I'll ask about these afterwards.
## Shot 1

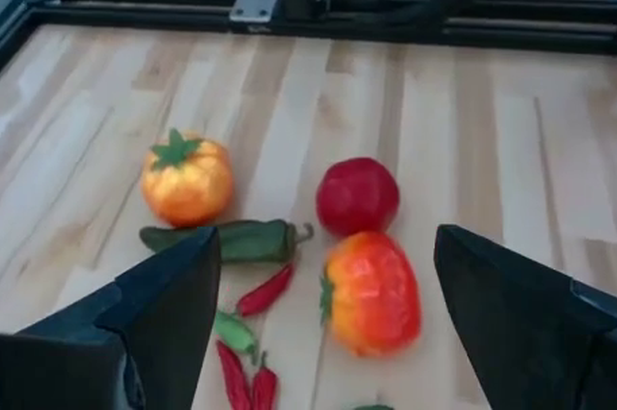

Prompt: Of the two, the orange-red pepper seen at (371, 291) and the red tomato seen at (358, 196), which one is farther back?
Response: The red tomato is the farther one.

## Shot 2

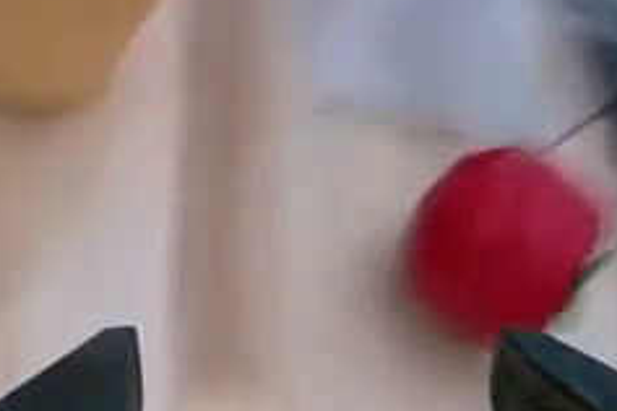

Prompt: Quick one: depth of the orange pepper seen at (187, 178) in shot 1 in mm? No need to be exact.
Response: 345mm or so.

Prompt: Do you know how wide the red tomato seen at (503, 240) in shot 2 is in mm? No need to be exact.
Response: Somewhere near 58mm.

